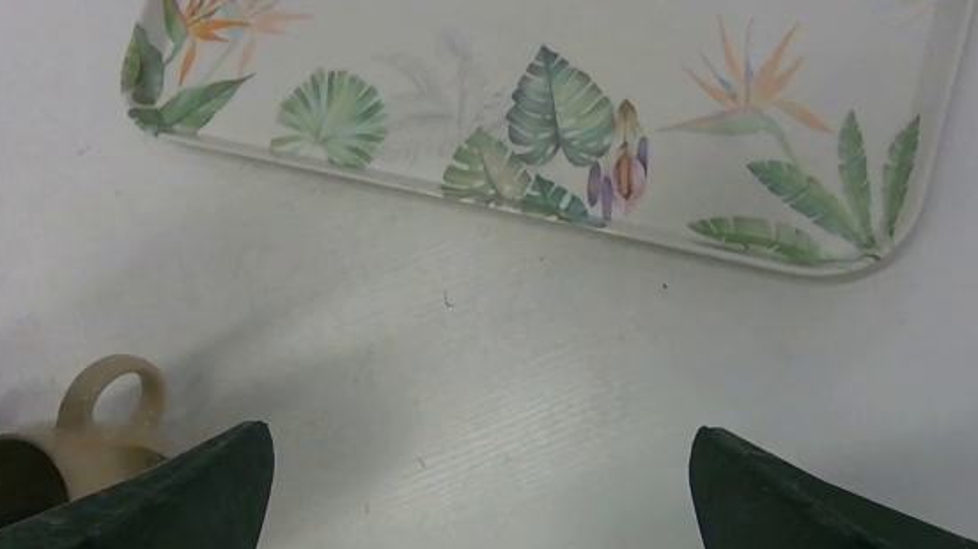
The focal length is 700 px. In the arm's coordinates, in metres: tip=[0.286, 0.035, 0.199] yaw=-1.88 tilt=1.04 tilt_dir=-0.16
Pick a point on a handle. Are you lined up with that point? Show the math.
Handle: at (75, 415)
Spot straight below the gripper: (587, 450)
Offset right in the image ≈ -0.225 m
Offset up in the image ≈ 0.013 m
Image right, in the arm's axes = (cos(yaw), sin(yaw)) = (cos(-1.88), sin(-1.88)) = (-0.304, -0.953)
Image up, in the arm's axes = (-sin(yaw), cos(yaw)) = (0.953, -0.304)
Move = offset right × image right + offset up × image up = -0.225 × (-0.304, -0.953) + 0.013 × (0.953, -0.304) = (0.081, 0.210) m
New position = tip + move = (0.286, 0.035) + (0.081, 0.210) = (0.367, 0.245) m
Distance to move = √(0.081² + 0.210²) = 0.225 m
Lined up (within 0.02 m)? 0.225 ≥ 0.02, so no
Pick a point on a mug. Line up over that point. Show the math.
Mug: at (39, 468)
Spot straight below the gripper: (587, 450)
Offset right in the image ≈ -0.253 m
Offset up in the image ≈ -0.010 m
Image right, in the arm's axes = (cos(yaw), sin(yaw)) = (cos(-1.88), sin(-1.88)) = (-0.304, -0.953)
Image up, in the arm's axes = (-sin(yaw), cos(yaw)) = (0.953, -0.304)
Move = offset right × image right + offset up × image up = -0.253 × (-0.304, -0.953) + (-0.010) × (0.953, -0.304) = (0.067, 0.244) m
New position = tip + move = (0.286, 0.035) + (0.067, 0.244) = (0.353, 0.279) m
Distance to move = √(0.067² + 0.244²) = 0.253 m
Lined up before the move (within 0.02 m)? 0.253 ≥ 0.02, so no
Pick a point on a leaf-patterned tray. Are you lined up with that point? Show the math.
Leaf-patterned tray: at (729, 92)
Spot straight below the gripper: (587, 450)
Offset right in the image ≈ 0.073 m
Offset up in the image ≈ 0.172 m
Image right, in the arm's axes = (cos(yaw), sin(yaw)) = (cos(-1.88), sin(-1.88)) = (-0.304, -0.953)
Image up, in the arm's axes = (-sin(yaw), cos(yaw)) = (0.953, -0.304)
Move = offset right × image right + offset up × image up = 0.073 × (-0.304, -0.953) + 0.172 × (0.953, -0.304) = (0.142, -0.122) m
New position = tip + move = (0.286, 0.035) + (0.142, -0.122) = (0.428, -0.087) m
Distance to move = √(0.142² + (-0.122)²) = 0.187 m
Lined up (within 0.02 m)? 0.187 ≥ 0.02, so no
